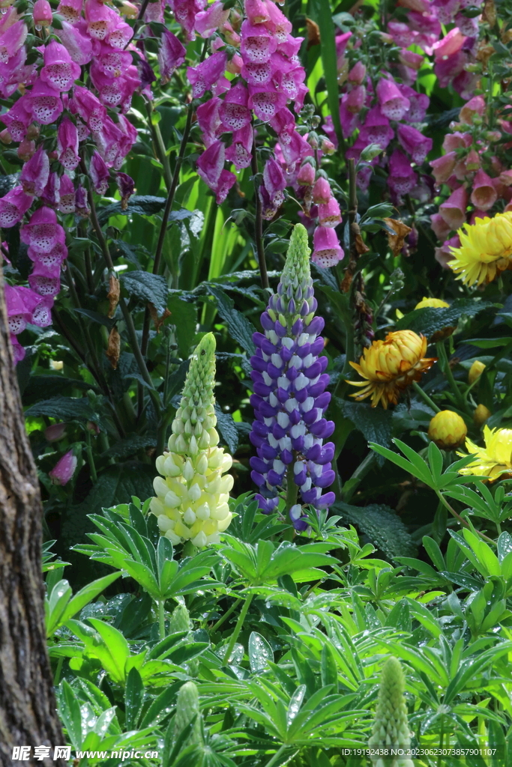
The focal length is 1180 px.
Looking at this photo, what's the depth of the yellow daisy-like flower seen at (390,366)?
0.889 m

